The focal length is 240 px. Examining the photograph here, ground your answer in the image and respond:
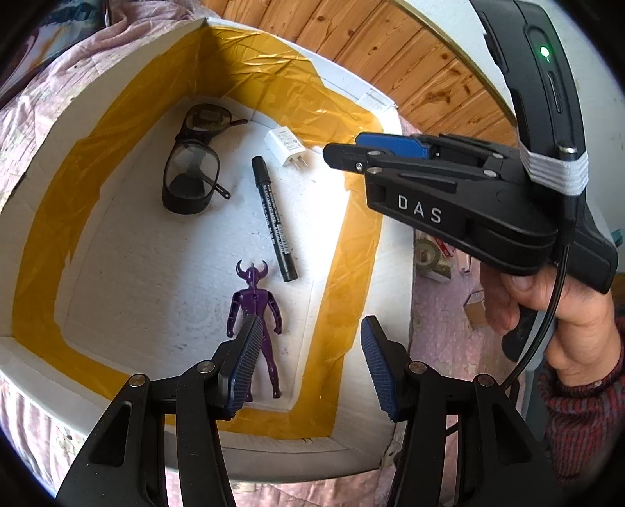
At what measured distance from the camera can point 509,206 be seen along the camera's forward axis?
60 millimetres

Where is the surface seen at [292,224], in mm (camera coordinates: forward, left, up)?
(245, 17, 35)

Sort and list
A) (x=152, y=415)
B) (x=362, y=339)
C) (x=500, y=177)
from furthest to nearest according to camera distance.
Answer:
(x=362, y=339)
(x=500, y=177)
(x=152, y=415)

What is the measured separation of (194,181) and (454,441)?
1.638 ft

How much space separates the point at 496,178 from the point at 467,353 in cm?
37.8

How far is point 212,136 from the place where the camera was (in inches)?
8.36

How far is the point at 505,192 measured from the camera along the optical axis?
6.6cm

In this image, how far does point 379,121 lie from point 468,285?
340 millimetres

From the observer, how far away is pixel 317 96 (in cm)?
21.7

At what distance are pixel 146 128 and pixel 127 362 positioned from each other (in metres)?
0.214

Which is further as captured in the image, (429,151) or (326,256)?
(326,256)

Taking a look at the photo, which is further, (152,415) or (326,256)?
(326,256)

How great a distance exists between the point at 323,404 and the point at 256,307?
9.2cm

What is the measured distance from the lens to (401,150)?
0.484ft

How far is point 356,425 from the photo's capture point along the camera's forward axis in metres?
0.114

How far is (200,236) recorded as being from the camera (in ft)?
0.649

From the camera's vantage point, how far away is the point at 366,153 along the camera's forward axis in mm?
127

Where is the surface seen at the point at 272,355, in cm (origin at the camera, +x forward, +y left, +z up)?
(19.5, 3.2, -8.3)

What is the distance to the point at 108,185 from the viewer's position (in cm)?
14.9

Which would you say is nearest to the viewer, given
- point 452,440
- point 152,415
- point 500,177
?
point 152,415

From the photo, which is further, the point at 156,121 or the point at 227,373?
the point at 156,121

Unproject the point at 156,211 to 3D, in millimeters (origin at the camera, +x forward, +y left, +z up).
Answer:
(183, 137, 43)

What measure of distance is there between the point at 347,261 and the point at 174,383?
15.7cm
